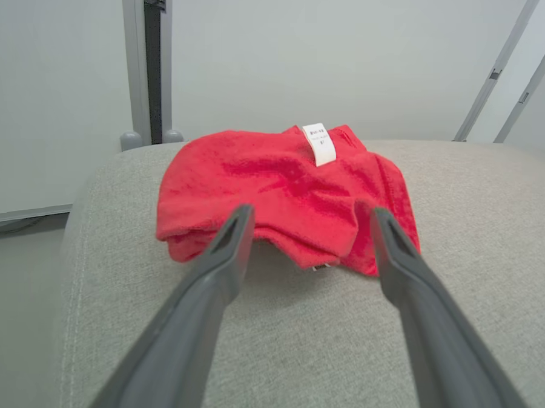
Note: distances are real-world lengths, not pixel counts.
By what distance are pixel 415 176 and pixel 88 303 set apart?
15.18 inches

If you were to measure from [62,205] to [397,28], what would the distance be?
0.886 meters

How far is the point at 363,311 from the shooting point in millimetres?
206

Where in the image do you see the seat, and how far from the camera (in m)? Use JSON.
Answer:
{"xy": [504, 257], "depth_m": 0.272}

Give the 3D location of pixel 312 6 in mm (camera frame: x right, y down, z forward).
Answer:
(84, -421, 611)

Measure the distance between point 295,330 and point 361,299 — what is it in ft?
0.181

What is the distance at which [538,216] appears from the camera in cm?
35.5

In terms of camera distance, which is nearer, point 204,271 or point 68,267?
point 204,271

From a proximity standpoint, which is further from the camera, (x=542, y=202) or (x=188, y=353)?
(x=542, y=202)

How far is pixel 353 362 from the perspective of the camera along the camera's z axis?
17.7 cm

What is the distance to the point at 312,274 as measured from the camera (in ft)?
0.752

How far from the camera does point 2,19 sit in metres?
0.461

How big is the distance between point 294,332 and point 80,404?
0.122 m

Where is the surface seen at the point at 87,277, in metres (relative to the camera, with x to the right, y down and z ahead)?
(-0.137, 0.054, 0.238)

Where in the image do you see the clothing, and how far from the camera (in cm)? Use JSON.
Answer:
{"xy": [286, 190], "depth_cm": 20.2}

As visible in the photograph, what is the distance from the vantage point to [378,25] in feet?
2.259

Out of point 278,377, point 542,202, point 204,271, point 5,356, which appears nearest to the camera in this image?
point 204,271

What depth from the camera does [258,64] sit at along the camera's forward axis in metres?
0.652

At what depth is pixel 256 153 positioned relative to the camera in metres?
0.207
